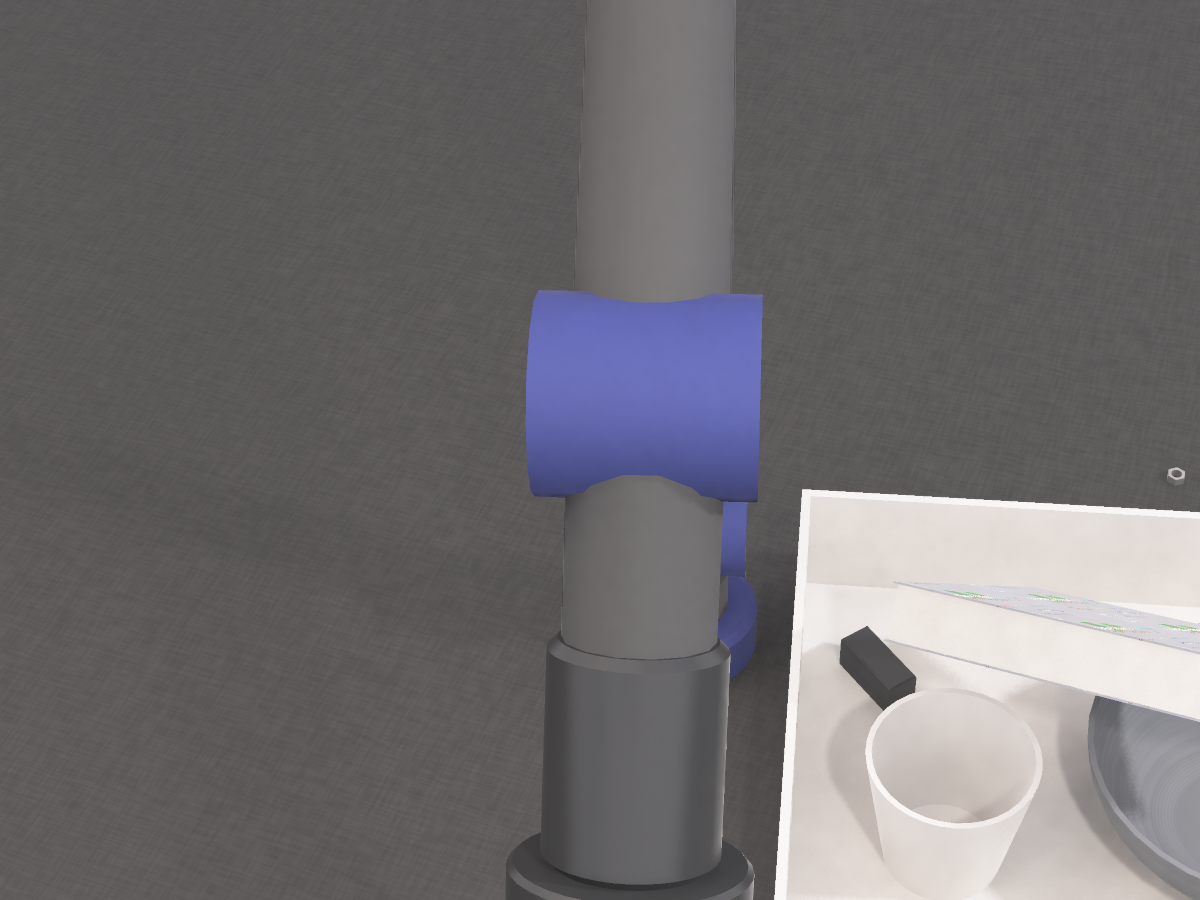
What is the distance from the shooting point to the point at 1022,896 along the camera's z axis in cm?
110.6

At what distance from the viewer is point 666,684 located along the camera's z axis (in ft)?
1.972

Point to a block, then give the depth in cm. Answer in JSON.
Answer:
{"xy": [876, 668], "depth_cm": 118.6}

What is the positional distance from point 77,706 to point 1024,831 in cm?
52.2

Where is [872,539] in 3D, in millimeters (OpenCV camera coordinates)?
(154, 50, 1231)

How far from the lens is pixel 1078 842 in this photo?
1129 mm

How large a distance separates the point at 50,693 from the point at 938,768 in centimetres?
49.4

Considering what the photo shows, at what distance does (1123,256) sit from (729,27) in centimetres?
87.8

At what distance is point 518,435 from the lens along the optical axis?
136.3 centimetres

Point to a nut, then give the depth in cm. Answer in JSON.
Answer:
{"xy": [1176, 473], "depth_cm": 131.7}

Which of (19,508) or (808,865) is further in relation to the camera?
(19,508)

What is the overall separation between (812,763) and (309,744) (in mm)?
274

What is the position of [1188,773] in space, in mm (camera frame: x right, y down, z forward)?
(310, 170, 1151)

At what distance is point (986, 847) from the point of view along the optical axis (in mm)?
1063

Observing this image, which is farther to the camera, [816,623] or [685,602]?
[816,623]

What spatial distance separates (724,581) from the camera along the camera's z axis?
118.7cm

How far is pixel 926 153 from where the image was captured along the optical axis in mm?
1555

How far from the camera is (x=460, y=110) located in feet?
5.286

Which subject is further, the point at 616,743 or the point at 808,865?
the point at 808,865
